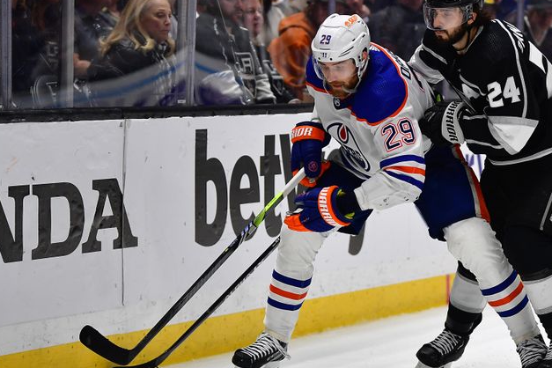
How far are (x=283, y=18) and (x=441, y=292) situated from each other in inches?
66.2

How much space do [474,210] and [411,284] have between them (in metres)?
3.37

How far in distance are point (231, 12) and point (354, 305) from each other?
1.42 m

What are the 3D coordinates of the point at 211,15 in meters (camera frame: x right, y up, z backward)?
(-0.25, 0.66, -9.49)

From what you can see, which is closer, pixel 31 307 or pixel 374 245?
pixel 31 307

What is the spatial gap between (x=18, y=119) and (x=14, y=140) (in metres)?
0.09

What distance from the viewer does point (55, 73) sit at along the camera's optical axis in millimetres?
8145

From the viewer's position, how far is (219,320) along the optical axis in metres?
9.05

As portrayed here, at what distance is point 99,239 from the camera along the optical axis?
26.3ft

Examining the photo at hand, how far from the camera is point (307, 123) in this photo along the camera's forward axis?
7.86 metres

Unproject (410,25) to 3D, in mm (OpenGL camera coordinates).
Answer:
(624, 736, -11283)

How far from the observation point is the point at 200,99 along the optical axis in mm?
9292

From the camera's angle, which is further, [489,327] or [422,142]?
[489,327]

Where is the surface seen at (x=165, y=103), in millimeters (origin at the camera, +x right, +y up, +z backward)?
(-407, 298, -9003)

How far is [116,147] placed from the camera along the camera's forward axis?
8128 millimetres

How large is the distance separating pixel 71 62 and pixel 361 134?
1283mm

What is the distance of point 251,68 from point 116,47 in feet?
4.25

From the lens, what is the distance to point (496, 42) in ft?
23.6

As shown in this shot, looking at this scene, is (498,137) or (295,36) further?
(295,36)

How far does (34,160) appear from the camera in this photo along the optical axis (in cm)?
753

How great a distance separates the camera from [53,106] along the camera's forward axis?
26.3 ft
